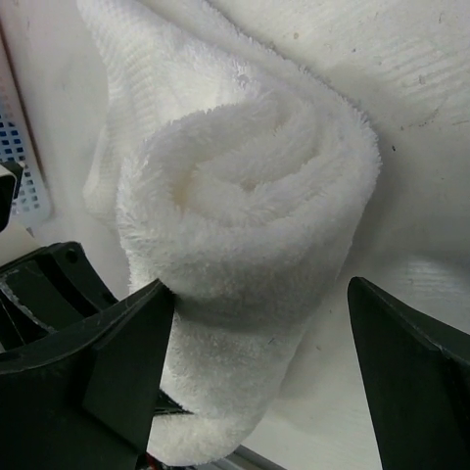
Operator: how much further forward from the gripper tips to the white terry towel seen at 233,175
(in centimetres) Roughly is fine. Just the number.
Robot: 2
